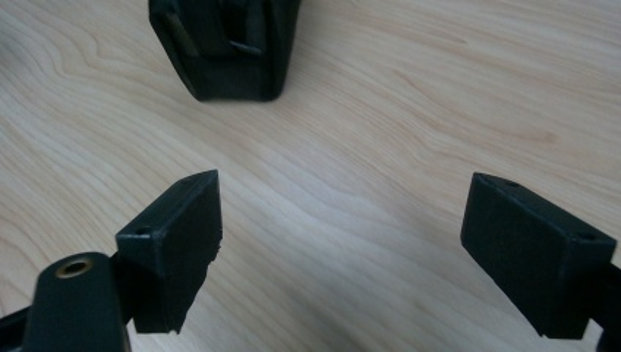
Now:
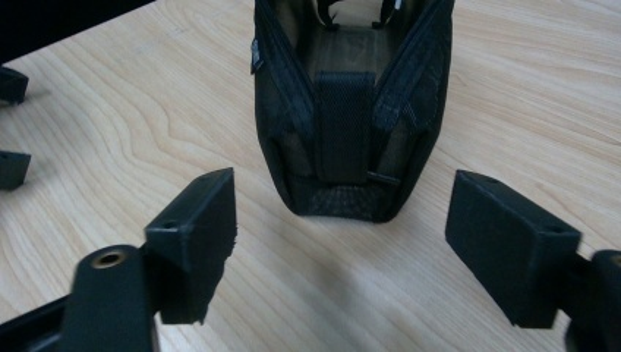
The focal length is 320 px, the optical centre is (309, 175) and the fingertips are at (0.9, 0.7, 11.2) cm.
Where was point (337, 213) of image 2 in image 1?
[229, 94]
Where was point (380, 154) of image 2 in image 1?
[242, 27]
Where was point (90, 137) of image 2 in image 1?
[23, 60]
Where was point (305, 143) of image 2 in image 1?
[181, 19]
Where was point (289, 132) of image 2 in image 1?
[170, 13]
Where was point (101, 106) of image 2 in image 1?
[34, 37]
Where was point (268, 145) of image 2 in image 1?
[156, 23]
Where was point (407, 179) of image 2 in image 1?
[274, 56]
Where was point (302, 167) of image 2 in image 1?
[191, 48]
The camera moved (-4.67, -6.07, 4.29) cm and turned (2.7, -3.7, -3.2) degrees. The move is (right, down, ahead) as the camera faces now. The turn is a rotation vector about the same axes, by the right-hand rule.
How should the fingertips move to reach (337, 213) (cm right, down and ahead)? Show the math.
Same point in image 1: (229, 94)
Lens distortion: small
With the camera's turn undone = (229, 94) rotated by (-2.7, 3.7, 3.2) degrees = (255, 107)
Shift in y = 107 - 213 = -106 px
Pixels from centre = 107 - 175 = -68 px
Depth = (focal length * move down - pixels from centre * move ahead) / shift = (320 * (-6.07) - (-68) * 4.29) / (-106) = (-1942.4 - (-291.72)) / (-106) = -1650.68 / (-106) = 15.6 cm
Right of the camera = (x - centre x) * depth / focal length = (337 - 309) * 15.6 / 320 = 1.4 cm
Down from the camera = (y - centre y) * depth / focal length = (213 - 175) * 15.6 / 320 = 1.9 cm
Offset = (right, down, depth) - fingertips = (1.4, 1.9, 15.6) - (0.9, 0.7, 11.2) = (0.5, 1.2, 4.4) cm
If I closed now, would that point be between the fingertips? no
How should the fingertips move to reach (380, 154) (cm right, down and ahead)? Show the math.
Same point in image 1: (242, 27)
Lens distortion: small
With the camera's turn undone = (242, 27) rotated by (-2.7, 3.7, 3.2) degrees = (272, 44)
Shift in y = 44 - 154 = -110 px
Pixels from centre = 44 - 175 = -131 px
Depth = (focal length * move down - pixels from centre * move ahead) / shift = (320 * (-6.07) - (-131) * 4.29) / (-110) = (-1942.4 - (-561.99)) / (-110) = -1380.41 / (-110) = 12.5 cm
Right of the camera = (x - centre x) * depth / focal length = (380 - 309) * 12.5 / 320 = 2.8 cm
Down from the camera = (y - centre y) * depth / focal length = (154 - 175) * 12.5 / 320 = -0.8 cm
Offset = (right, down, depth) - fingertips = (2.8, -0.8, 12.5) - (0.9, 0.7, 11.2) = (1.9, -1.5, 1.3) cm
If I closed now, would that point be between the fingertips? no
